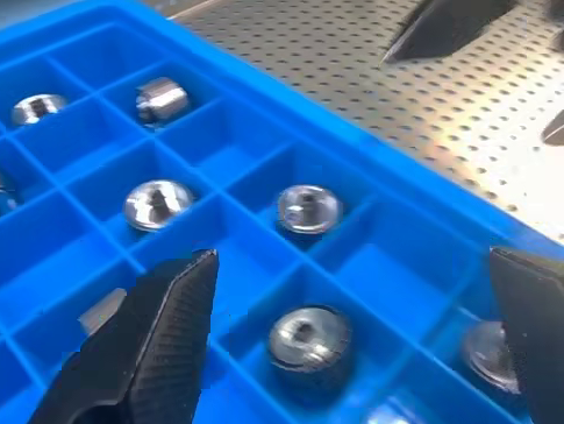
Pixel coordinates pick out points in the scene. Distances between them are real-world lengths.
- the spot at pixel (64, 165) to the spot at pixel (137, 306) dist: 23 centimeters
- larger camera distance the spot at pixel (236, 405) or the spot at pixel (527, 126): The spot at pixel (527, 126)
- estimated 3D distance, the spot at pixel (236, 405) to the spot at pixel (293, 415): 2 centimeters
- measured depth of the spot at pixel (293, 415): 18 centimeters
- the spot at pixel (131, 231) to the spot at pixel (527, 126) dist: 27 centimeters
- the spot at pixel (145, 233) rearward offset from the spot at pixel (137, 306): 15 centimeters
- the spot at pixel (64, 165) rearward offset from the spot at pixel (131, 231): 4 centimeters
